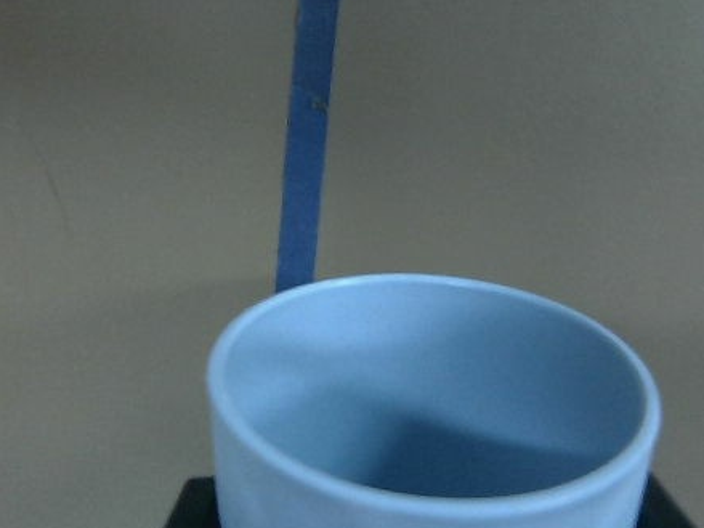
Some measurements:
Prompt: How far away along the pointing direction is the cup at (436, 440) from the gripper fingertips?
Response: It's 1.1 centimeters.

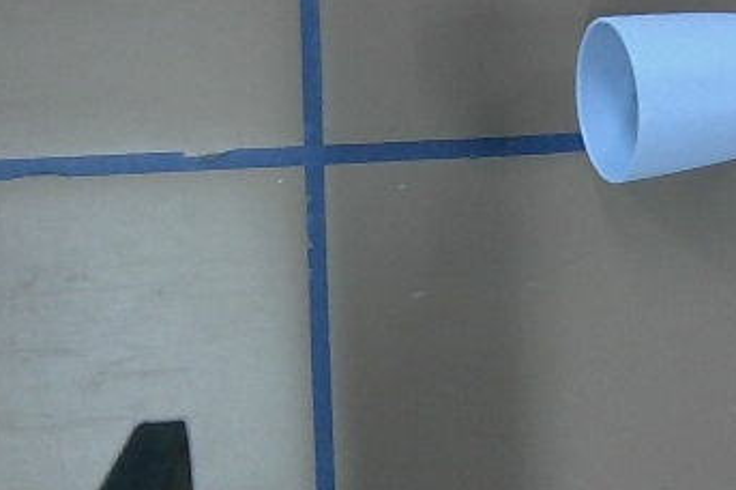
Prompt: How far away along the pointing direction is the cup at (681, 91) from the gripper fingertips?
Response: It's 29.7 centimeters.

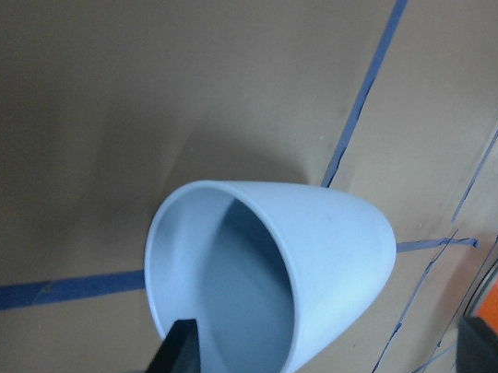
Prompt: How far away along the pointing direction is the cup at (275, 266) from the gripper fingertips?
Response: It's 7.4 centimeters.

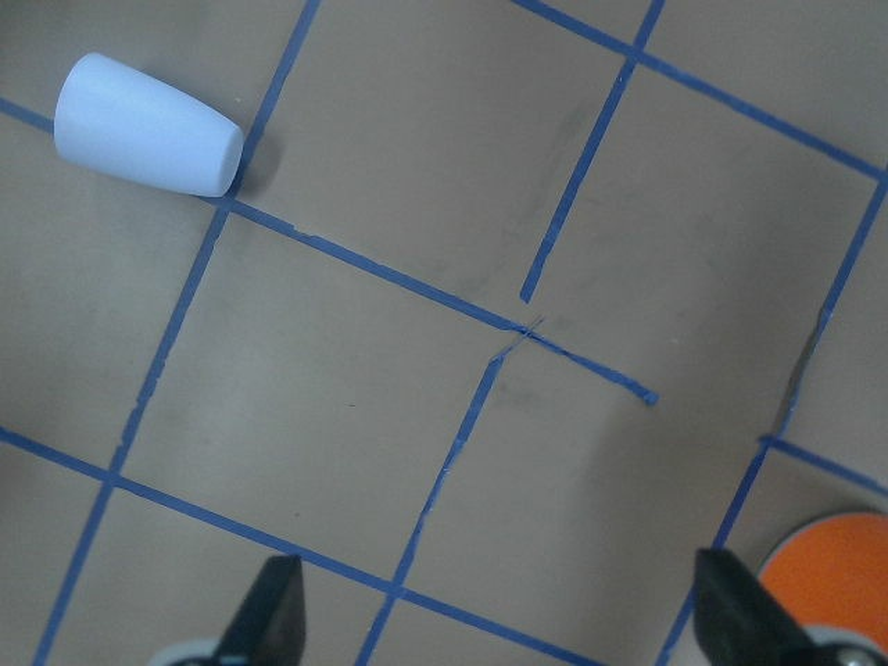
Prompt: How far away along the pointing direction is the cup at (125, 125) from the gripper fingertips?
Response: It's 28.2 centimeters.

